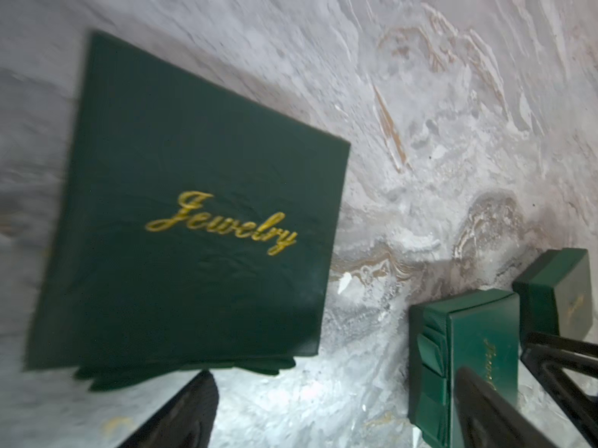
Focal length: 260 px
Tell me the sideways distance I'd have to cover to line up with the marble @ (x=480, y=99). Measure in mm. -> 121 right
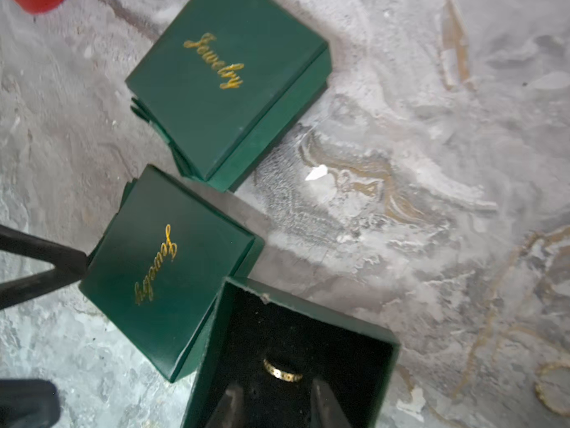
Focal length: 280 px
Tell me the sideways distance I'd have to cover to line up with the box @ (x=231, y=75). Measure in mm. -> 26 left
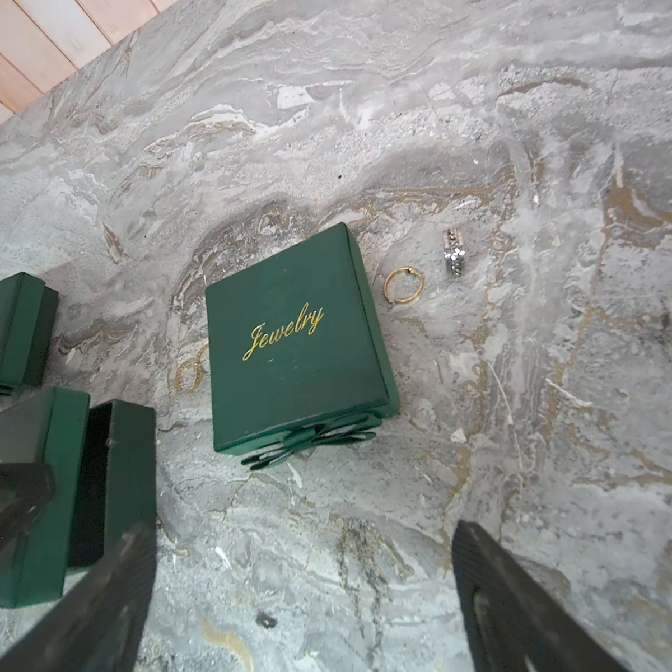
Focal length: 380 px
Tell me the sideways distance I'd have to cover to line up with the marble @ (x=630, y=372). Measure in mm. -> 126 right
